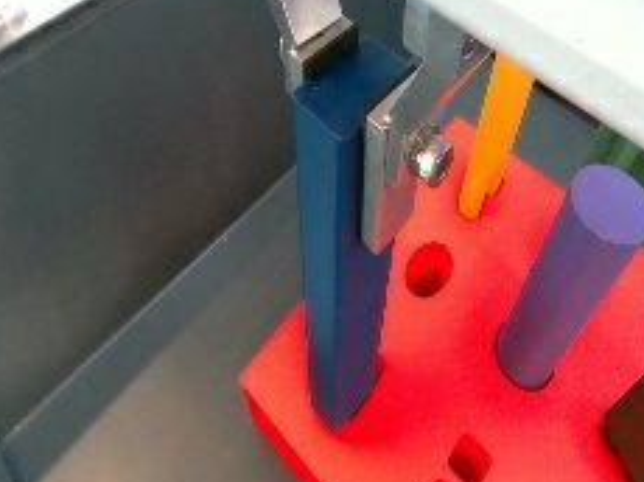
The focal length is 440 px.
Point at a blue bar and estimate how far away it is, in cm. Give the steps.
Position in the image: (345, 284)
Endpoints: (319, 409), (356, 46)
Size in pixels = √((356 − 319)² + (409 − 46)²) = 365 px
Real size ≈ 14.1 cm
Depth = focal length × real size / size in pixels = 440 × 14.1 / 365 = 17.0 cm
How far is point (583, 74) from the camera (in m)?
0.065
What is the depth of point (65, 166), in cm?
26.1
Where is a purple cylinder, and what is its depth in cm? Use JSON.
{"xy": [603, 217], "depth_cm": 17.2}
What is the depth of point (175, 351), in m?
0.311
